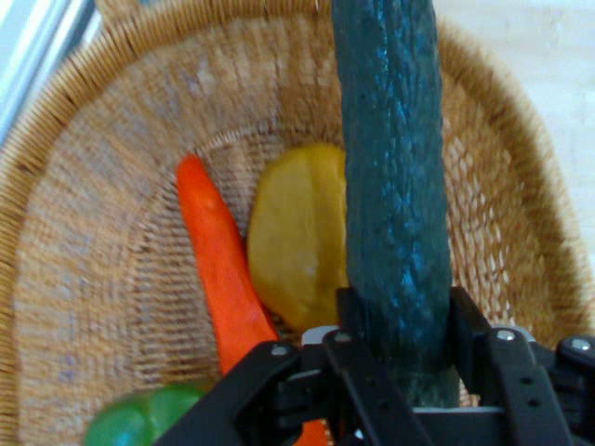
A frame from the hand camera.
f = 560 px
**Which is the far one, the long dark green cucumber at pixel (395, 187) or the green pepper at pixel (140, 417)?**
green pepper

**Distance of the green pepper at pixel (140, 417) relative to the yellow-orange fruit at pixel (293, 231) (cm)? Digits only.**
10.2

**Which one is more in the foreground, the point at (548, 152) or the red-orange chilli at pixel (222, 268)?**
point at (548, 152)

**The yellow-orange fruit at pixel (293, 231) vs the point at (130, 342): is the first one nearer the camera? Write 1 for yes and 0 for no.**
1

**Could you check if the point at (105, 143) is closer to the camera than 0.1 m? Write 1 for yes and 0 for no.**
0

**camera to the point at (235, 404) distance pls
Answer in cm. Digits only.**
11.2

